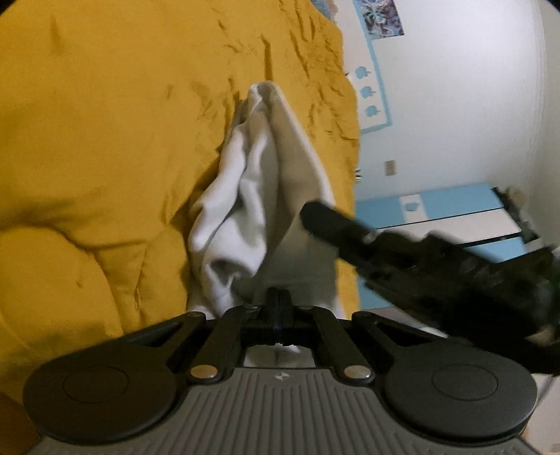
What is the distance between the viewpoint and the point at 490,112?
61.43 inches

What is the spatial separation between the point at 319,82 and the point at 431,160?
1.493 m

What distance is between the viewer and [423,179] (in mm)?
2226

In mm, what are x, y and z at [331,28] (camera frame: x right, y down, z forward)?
(295, -1161, 1148)

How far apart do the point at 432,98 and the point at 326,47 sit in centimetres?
108.8

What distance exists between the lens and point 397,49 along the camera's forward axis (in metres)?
1.449

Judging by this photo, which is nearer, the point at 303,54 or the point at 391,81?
the point at 303,54

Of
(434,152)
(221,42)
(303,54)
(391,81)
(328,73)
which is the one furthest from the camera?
(434,152)

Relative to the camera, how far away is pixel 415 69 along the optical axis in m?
1.527

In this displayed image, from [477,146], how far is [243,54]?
246.6 cm

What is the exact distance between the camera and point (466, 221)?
1830mm

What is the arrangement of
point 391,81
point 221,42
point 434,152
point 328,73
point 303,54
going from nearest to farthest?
point 221,42
point 303,54
point 328,73
point 391,81
point 434,152

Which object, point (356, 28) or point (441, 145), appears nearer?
point (356, 28)

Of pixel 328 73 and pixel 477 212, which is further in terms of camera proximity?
pixel 477 212

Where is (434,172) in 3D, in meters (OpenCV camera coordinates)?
(1.472, -0.558, 2.138)

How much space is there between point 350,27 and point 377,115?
74.0 cm

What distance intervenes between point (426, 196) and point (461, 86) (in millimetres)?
1131

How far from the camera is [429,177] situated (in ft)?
7.190

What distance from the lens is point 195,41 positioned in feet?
0.632

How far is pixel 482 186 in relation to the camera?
6.548 ft

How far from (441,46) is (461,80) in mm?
333

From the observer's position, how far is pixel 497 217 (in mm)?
1665

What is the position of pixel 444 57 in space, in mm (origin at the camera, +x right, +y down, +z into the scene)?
(1274, -1344, 1386)
